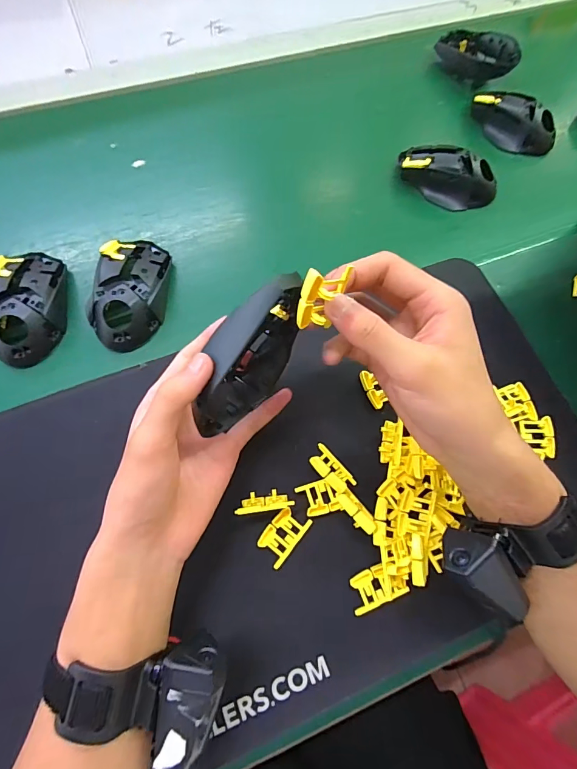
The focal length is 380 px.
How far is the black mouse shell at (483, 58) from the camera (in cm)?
51.8
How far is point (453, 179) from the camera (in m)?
0.422
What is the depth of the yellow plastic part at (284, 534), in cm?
30.1
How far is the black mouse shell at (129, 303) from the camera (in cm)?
36.9
